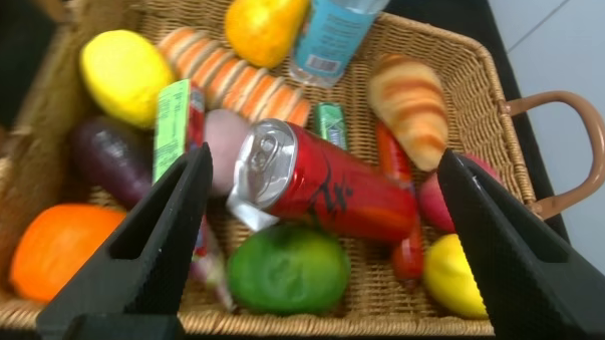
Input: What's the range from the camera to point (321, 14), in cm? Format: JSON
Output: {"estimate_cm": 27.0}
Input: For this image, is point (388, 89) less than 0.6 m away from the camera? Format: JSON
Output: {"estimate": true}
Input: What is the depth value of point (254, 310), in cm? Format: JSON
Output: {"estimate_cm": 20.9}
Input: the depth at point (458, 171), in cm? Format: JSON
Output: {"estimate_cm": 11.3}
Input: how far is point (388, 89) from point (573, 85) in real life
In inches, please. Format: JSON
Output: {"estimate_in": 11.3}
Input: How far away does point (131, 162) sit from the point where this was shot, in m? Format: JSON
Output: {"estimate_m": 0.223}
